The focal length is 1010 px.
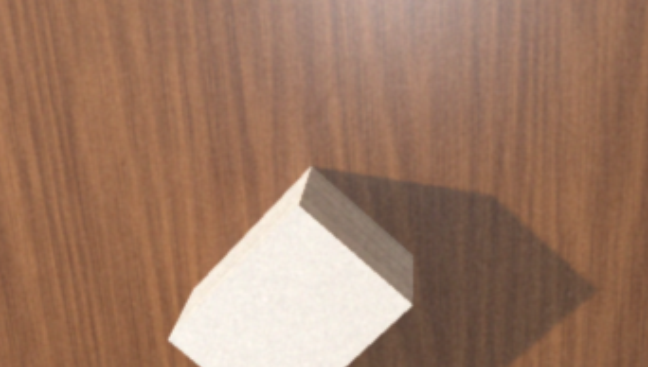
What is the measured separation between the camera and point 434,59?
17.7 cm

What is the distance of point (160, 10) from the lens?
0.179m

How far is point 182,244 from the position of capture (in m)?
0.193

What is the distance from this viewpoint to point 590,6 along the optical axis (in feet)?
0.566

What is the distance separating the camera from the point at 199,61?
0.594 feet

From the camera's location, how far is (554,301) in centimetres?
19.0

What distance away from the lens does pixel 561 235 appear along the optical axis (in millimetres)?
185
